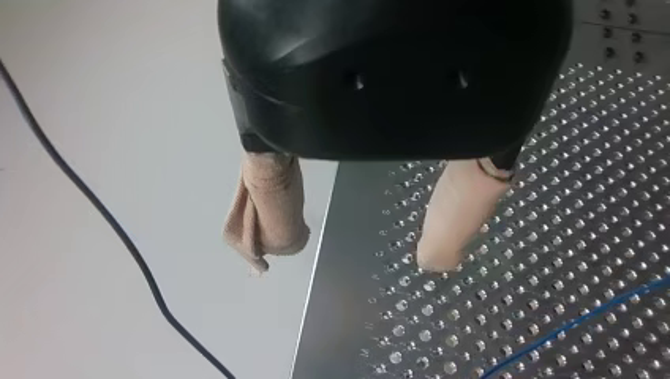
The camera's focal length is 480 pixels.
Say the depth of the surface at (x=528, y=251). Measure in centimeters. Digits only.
39.9
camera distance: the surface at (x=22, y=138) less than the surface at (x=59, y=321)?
No.
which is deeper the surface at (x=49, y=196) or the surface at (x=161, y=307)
surface at (x=49, y=196)
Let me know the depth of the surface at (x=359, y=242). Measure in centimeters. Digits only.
40.0
